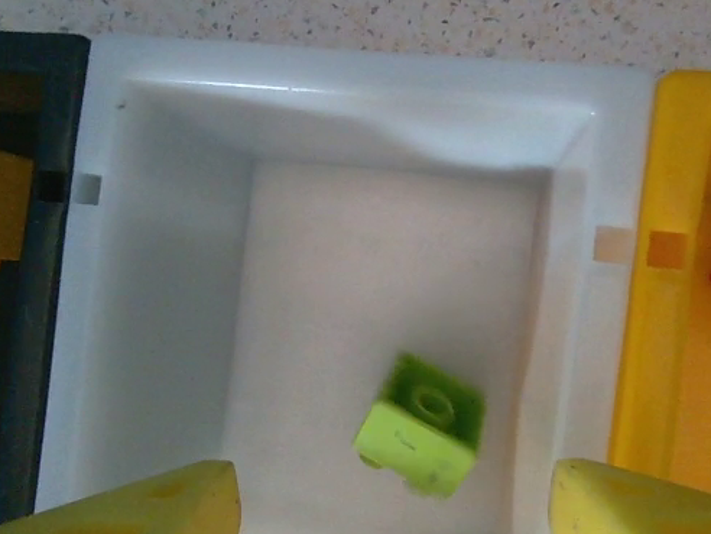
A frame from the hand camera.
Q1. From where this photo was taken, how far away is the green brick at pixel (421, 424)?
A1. 15.5 centimeters

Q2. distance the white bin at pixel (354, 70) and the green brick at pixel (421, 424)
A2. 9.4 centimeters

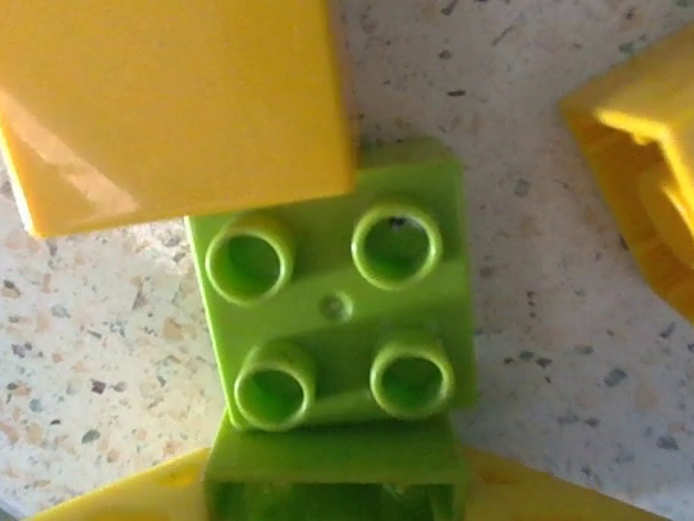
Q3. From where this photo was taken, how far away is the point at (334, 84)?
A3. 5.1 centimeters

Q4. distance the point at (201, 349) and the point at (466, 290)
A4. 4.6 centimeters

